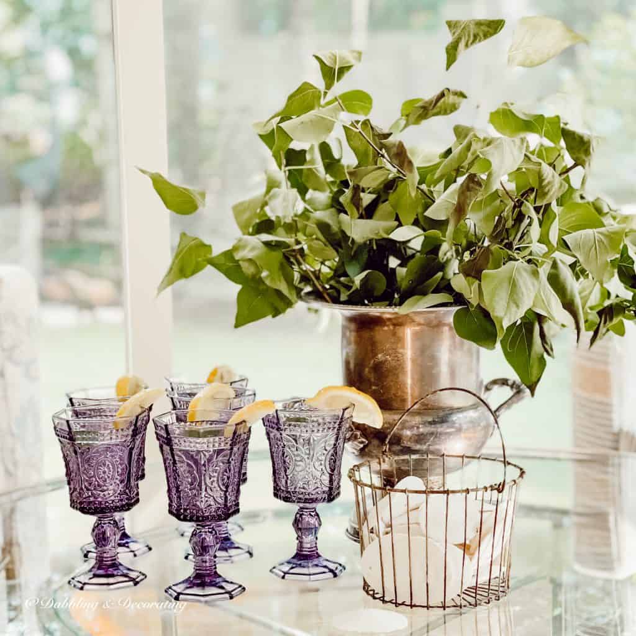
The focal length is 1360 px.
Prompt: Depth reading at the basket wire handle @ <443, 390>?
Response: Approximately 1.29 m.

Prompt: Need depth of the seashell in basket @ <414, 570> from the camera.
Response: Estimated at 1.17 m.

Prompt: What's the depth of the purple glass goblet @ <203, 492> in this frame?
Response: About 1.19 m from the camera.

Prompt: Estimate the true distance between the silver planter pot @ <412, 377> and the spot at pixel <433, 466>.
Response: That's roughly 0.09 m.

Prompt: Need depth of the silver planter pot from the camera.
Response: Depth: 1.30 m.

